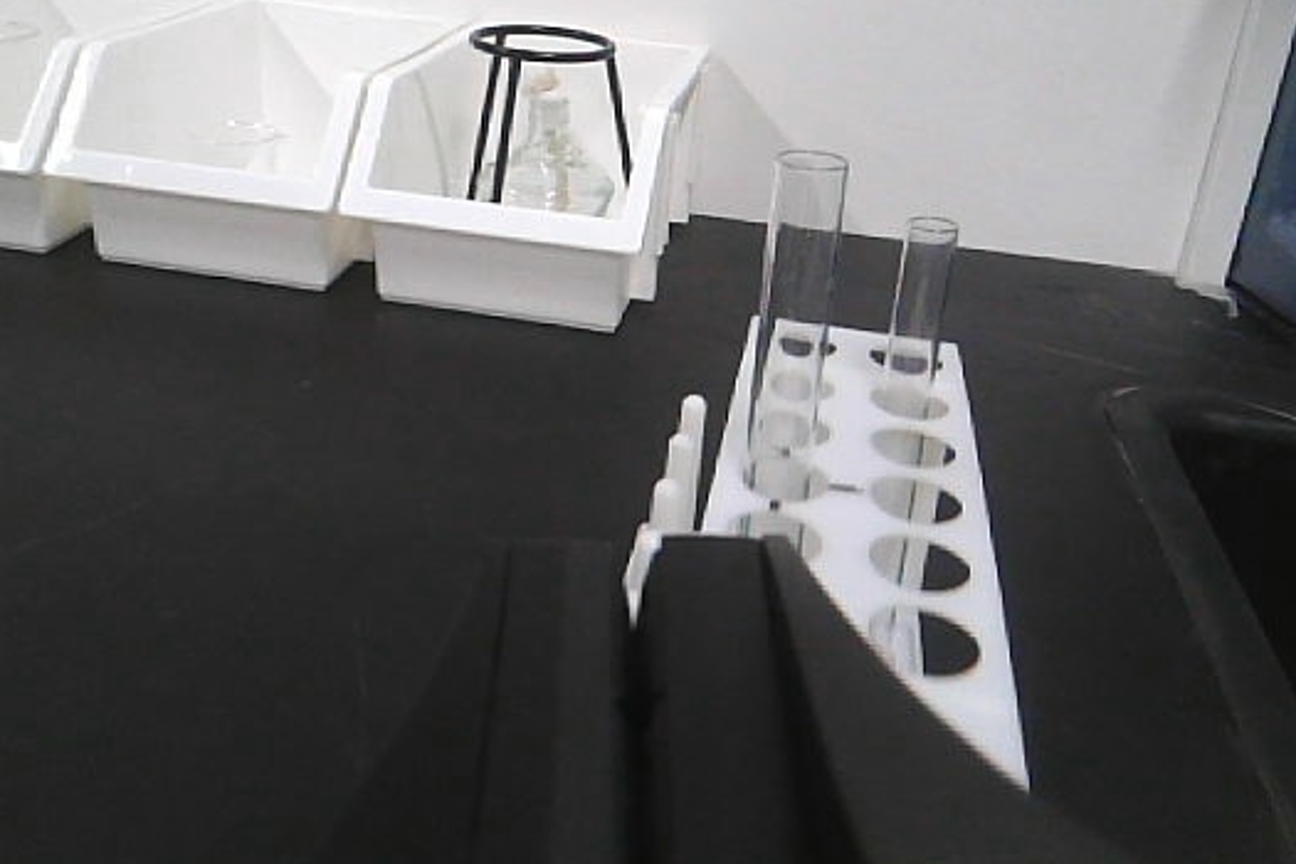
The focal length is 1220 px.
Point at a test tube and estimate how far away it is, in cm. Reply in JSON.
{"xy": [808, 178], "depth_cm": 29.1}
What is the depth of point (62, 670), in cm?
37.3
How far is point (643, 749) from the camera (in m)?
0.085
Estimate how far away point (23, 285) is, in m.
0.629
